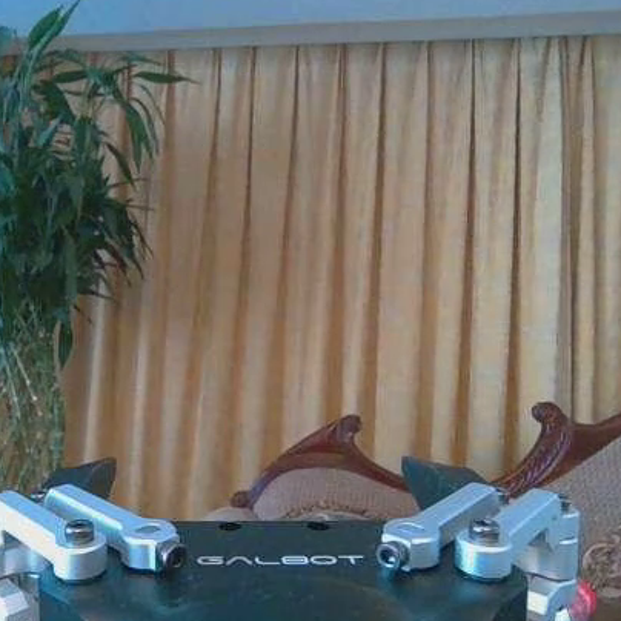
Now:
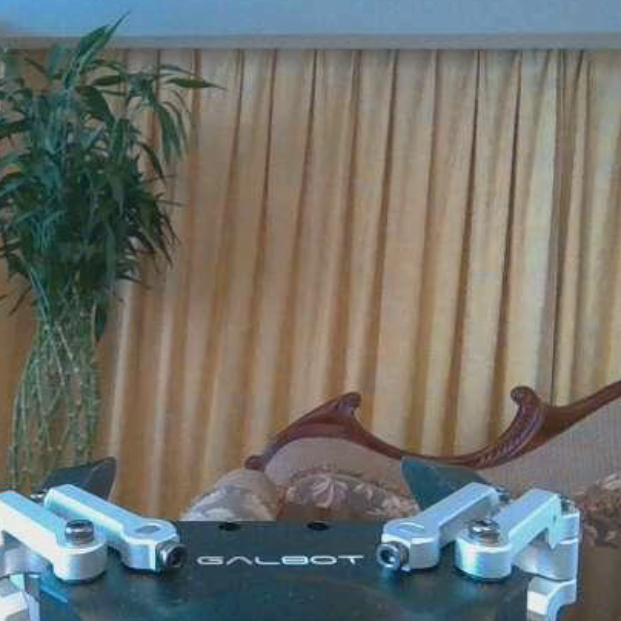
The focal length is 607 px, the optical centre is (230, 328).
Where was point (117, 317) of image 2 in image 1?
[87, 339]
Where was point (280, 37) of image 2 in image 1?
[259, 30]
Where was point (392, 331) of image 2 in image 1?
[392, 346]
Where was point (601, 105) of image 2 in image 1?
[609, 94]
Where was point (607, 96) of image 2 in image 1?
[615, 84]
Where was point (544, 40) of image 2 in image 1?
[546, 24]
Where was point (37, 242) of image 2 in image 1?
out of view
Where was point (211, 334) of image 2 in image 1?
[192, 356]
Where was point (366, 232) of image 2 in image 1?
[359, 239]
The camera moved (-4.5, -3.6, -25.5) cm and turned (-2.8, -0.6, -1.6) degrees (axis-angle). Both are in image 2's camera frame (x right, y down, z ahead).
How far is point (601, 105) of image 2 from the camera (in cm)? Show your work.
Same point in image 1: (609, 94)
Lens distortion: small
Without the rotation = (609, 94) rotated by (2.8, 0.6, 1.6) degrees = (633, 69)
Shift in y = 69 - 105 = -36 px
Pixels from centre = 69 - 328 = -259 px
Depth = (focal length * move down - pixels from centre * move ahead) / shift = (607 * (-3.6) - (-259) * (-25.5)) / (-36) = (-2185.2 - 6604.5) / (-36) = -8789.7 / (-36) = 244.2 cm
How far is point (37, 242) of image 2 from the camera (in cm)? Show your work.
Same point in image 1: out of view, so can't triangulate
Depth by eye: about 204.6 cm
